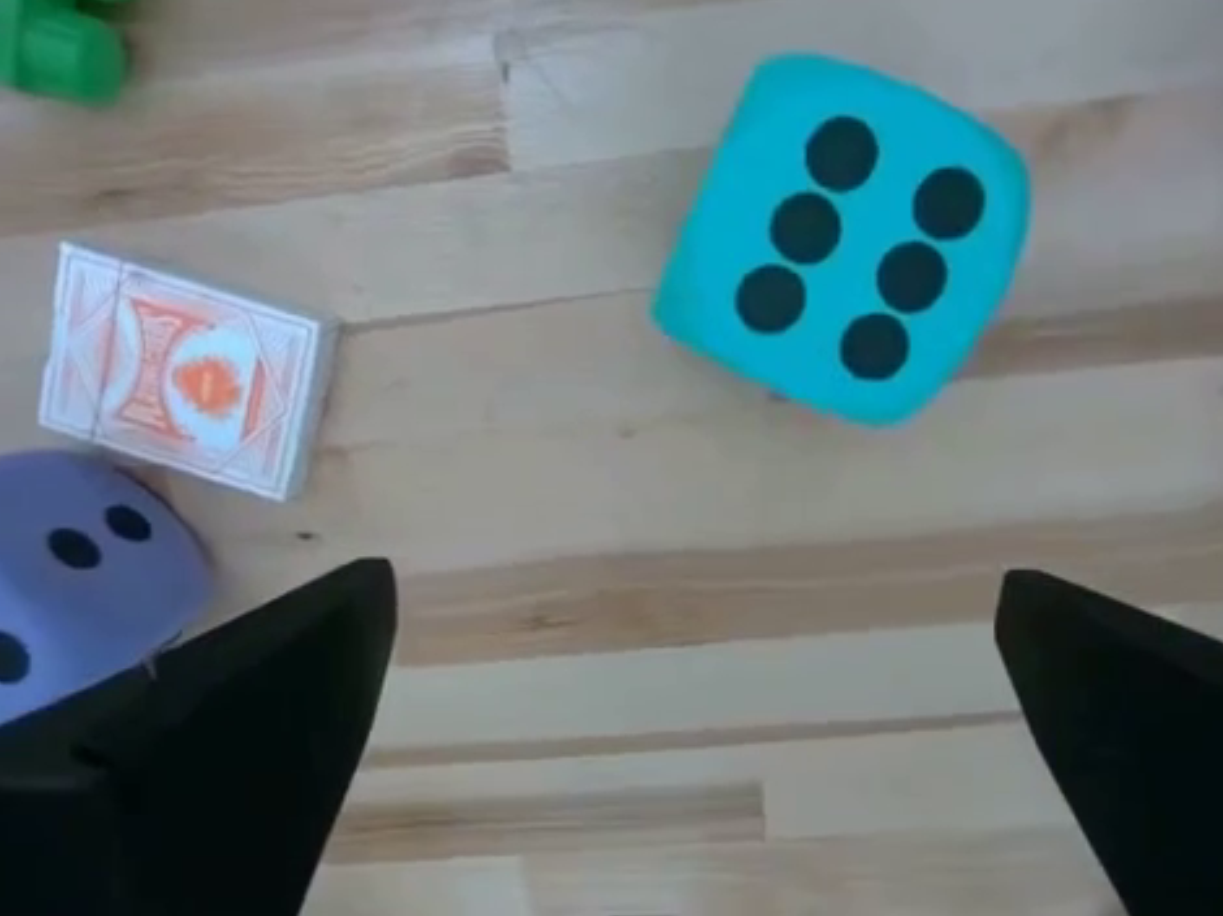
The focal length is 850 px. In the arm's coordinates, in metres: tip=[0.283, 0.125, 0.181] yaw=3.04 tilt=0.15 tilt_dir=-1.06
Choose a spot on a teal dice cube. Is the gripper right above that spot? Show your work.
Teal dice cube: at (836, 282)
Spot straight below the gripper: (698, 376)
Offset right in the picture: about 0.034 m
Offset up in the picture: about 0.036 m
Picture right, in the arm's axes = (cos(yaw), sin(yaw)) = (cos(3.04), sin(3.04)) = (-0.995, 0.101)
Picture up, in the arm's axes = (-sin(yaw), cos(yaw)) = (-0.101, -0.995)
Move = offset right * picture right + offset up * picture up = 0.034 * (-0.995, 0.101) + 0.036 * (-0.101, -0.995) = (-0.037, -0.032) m
New position = tip + move = (0.283, 0.125) + (-0.037, -0.032) = (0.246, 0.093) m
Length of the move = sqrt((-0.037)^2 + (-0.032)^2) = 0.049 m
Lined up (within 0.02 m)? 0.049 >= 0.02, so no
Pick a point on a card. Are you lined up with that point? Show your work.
Card: at (188, 368)
Spot straight below the gripper: (698, 376)
Offset right in the picture: about -0.172 m
Offset up in the picture: about 0.005 m
Picture right, in the arm's axes = (cos(yaw), sin(yaw)) = (cos(3.04), sin(3.04)) = (-0.995, 0.101)
Picture up, in the arm's axes = (-sin(yaw), cos(yaw)) = (-0.101, -0.995)
Move = offset right * picture right + offset up * picture up = -0.172 * (-0.995, 0.101) + 0.005 * (-0.101, -0.995) = (0.171, -0.022) m
New position = tip + move = (0.283, 0.125) + (0.171, -0.022) = (0.454, 0.103) m
Length of the move = sqrt(0.171^2 + (-0.022)^2) = 0.172 m
Lined up (within 0.02 m)? 0.172 >= 0.02, so no
